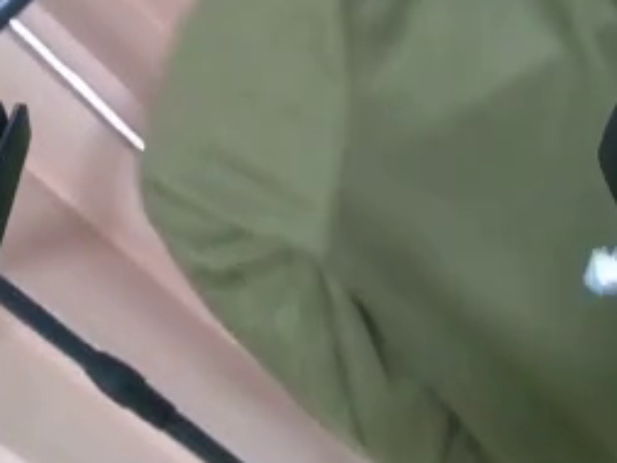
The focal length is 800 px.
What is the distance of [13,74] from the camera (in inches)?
32.15

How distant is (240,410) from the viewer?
112.9 cm

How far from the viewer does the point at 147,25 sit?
86.2 cm

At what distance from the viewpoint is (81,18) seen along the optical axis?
2.701ft

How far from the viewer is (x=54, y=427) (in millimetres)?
1035

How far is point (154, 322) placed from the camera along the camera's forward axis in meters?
1.028

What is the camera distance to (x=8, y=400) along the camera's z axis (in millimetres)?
996

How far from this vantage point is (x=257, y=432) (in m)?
1.152

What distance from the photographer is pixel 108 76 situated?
2.779ft
